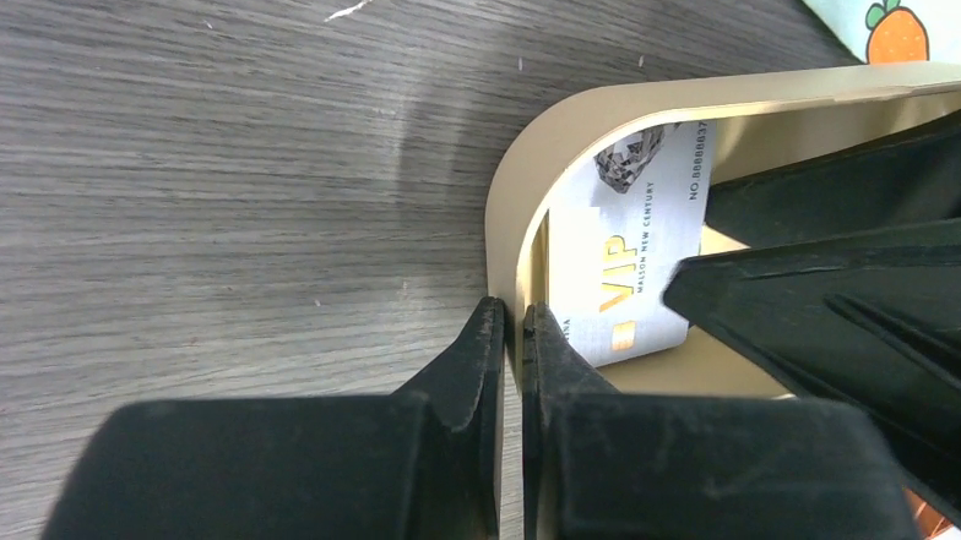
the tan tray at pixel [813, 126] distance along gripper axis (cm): 7
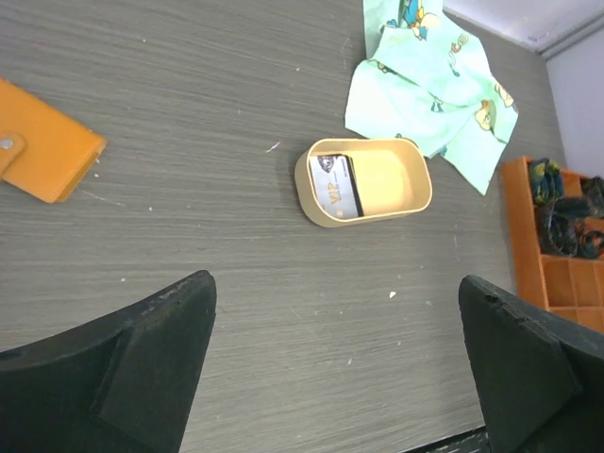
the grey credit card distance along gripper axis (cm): 30
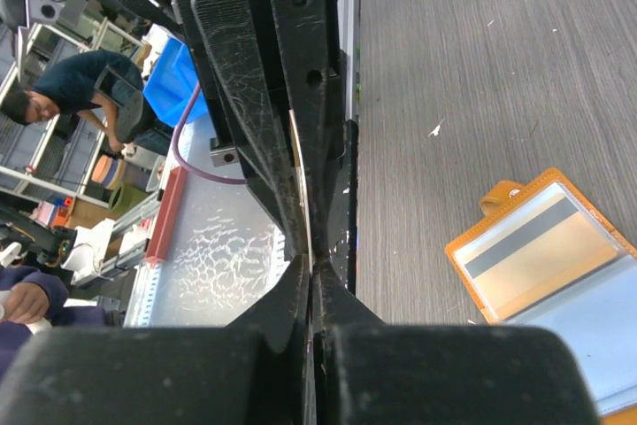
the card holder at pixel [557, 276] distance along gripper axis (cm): 5
